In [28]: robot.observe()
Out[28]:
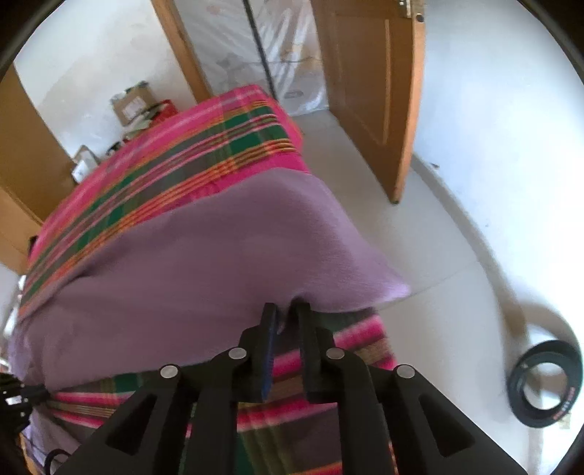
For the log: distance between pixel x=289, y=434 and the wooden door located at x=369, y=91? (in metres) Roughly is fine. It's about 1.08 m.
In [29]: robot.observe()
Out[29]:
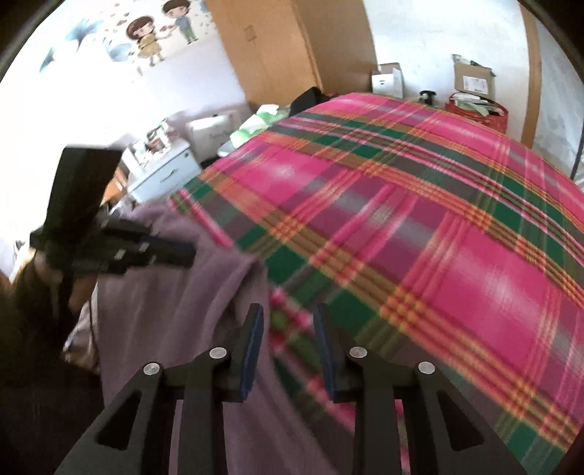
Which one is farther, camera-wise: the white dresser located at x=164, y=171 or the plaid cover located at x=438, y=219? The white dresser is farther.
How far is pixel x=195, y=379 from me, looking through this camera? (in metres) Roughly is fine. Estimated at 0.06 m.
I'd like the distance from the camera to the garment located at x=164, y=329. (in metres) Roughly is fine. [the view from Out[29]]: Its depth is about 0.19 m.
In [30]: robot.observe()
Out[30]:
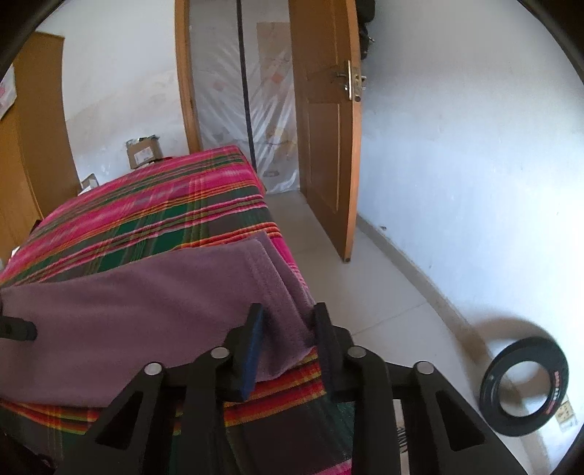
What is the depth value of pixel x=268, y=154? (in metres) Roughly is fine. The camera is 1.78 m from pixel x=268, y=154.
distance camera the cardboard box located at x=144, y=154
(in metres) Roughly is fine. Maybe 1.10 m.
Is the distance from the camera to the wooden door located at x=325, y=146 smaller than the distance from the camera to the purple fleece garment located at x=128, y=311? no
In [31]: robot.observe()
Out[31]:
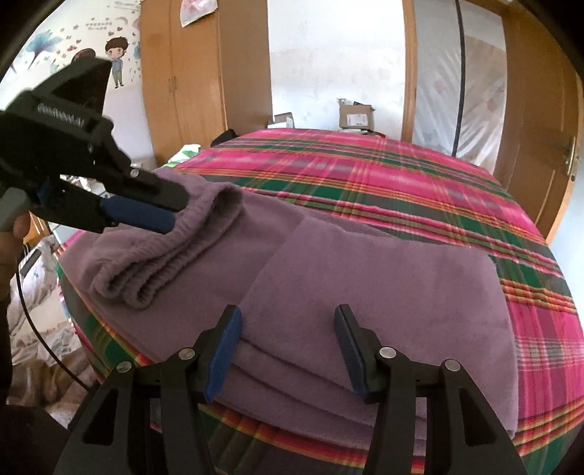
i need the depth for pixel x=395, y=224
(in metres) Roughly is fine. 0.23 m from the camera.
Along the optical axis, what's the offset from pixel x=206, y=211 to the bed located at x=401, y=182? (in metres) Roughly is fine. Roughly 0.14 m.
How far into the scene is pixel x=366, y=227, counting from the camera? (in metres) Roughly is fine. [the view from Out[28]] I'd estimate 0.94 m.
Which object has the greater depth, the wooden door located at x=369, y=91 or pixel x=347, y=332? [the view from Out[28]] Probably the wooden door located at x=369, y=91.
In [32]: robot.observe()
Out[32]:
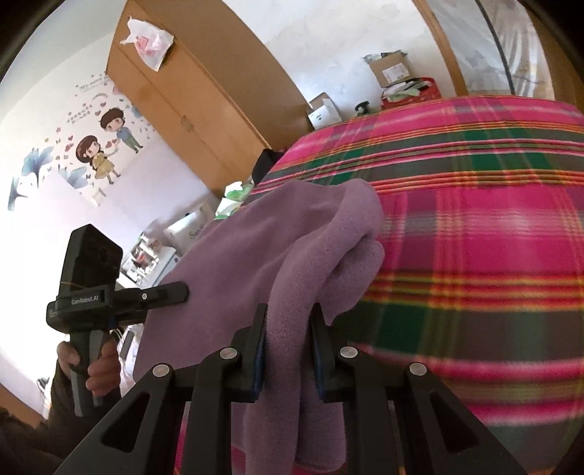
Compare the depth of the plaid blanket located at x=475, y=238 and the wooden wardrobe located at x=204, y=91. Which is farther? The wooden wardrobe, by depth.
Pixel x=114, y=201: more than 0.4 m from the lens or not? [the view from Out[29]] yes
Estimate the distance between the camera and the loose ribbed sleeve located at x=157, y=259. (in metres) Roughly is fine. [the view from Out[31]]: It's 0.15 m away.
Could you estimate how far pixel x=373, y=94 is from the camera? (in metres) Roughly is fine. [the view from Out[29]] Depth: 0.43 m.
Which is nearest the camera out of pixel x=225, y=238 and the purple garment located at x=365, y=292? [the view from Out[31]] Should be the purple garment located at x=365, y=292.
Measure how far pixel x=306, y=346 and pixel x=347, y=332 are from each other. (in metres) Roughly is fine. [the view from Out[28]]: ~0.04 m
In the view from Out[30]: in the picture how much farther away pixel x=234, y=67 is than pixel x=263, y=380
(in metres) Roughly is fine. Pixel x=234, y=67 sits 1.13 m further back.
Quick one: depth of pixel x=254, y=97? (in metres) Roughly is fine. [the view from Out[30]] Its depth is about 1.45 m.
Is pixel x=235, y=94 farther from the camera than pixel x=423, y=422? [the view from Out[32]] yes
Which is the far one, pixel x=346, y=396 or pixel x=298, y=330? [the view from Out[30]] Pixel x=298, y=330.
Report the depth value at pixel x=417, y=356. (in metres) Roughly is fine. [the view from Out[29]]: About 0.13 m.
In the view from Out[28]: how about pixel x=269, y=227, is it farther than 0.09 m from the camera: yes
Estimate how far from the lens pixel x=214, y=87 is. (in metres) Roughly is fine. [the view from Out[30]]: Roughly 1.30 m.
